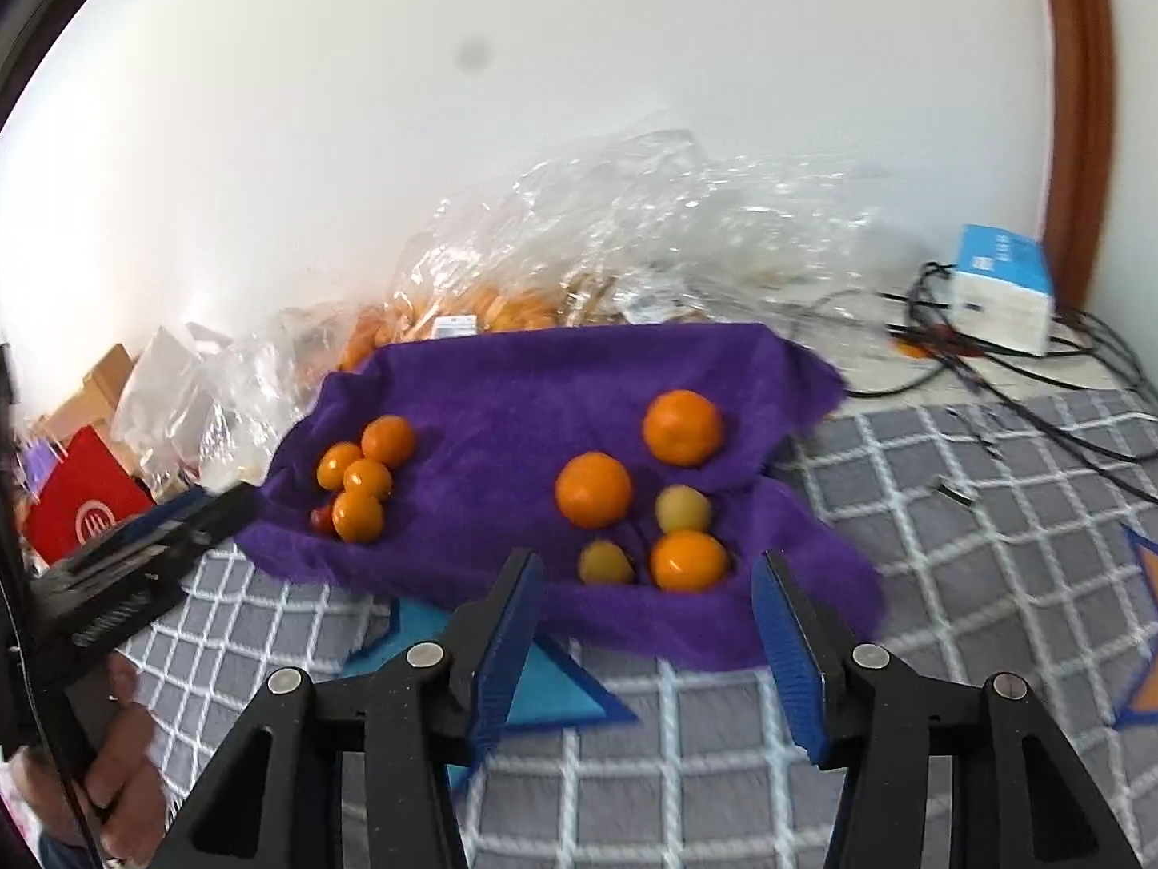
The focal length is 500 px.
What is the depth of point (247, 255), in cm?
45.6
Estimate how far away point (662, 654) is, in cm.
20.3
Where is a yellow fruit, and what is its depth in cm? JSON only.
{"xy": [679, 505], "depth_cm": 23.7}
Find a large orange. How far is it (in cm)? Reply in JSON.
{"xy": [679, 426], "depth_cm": 26.3}
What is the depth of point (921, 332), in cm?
34.4
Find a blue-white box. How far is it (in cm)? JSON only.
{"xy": [999, 288], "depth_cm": 29.9}
